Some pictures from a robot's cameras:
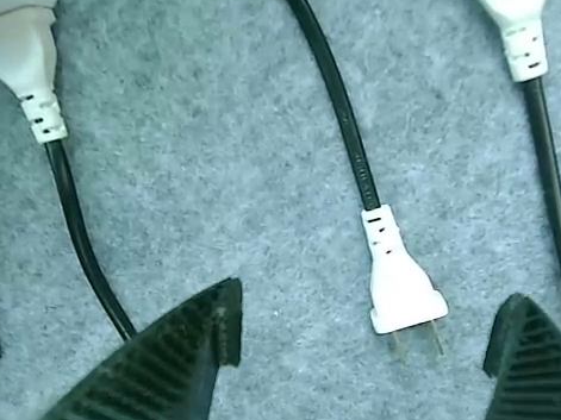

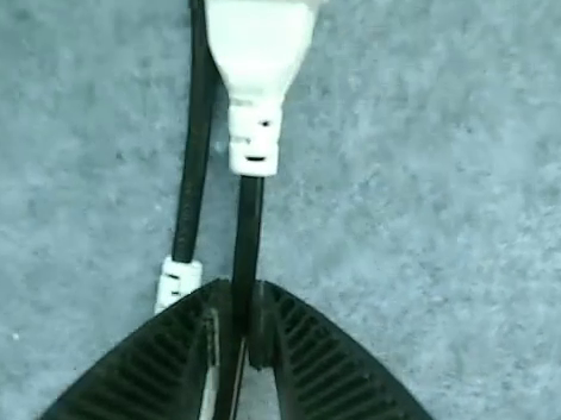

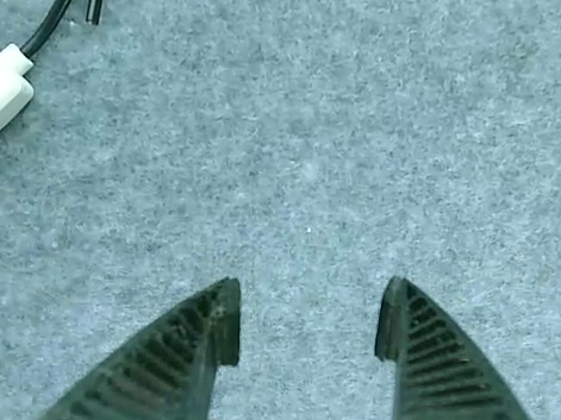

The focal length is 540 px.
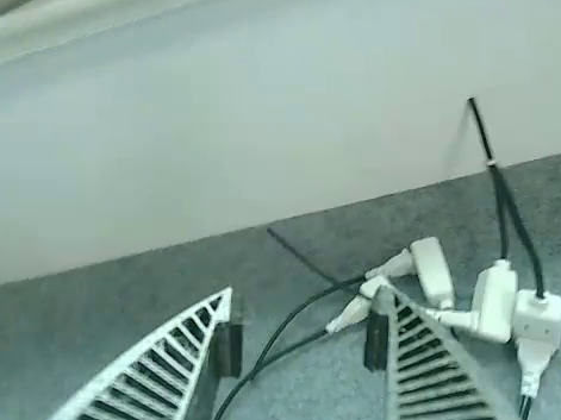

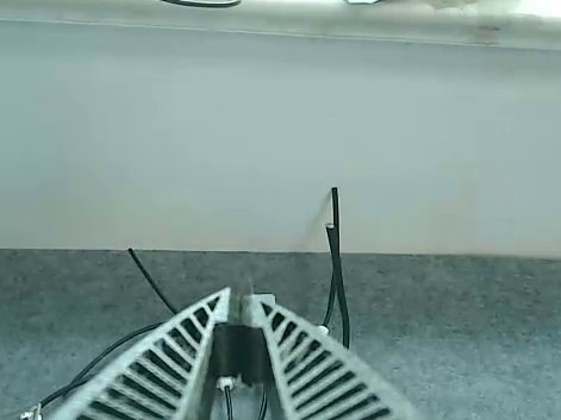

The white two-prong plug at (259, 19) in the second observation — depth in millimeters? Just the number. 104
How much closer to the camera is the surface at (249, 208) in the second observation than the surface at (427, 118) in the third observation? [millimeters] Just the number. 134
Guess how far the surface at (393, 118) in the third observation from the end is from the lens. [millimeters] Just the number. 254
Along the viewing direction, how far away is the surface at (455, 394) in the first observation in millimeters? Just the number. 192
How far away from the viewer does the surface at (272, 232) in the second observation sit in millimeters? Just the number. 136
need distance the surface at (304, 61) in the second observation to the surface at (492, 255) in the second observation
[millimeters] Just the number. 70
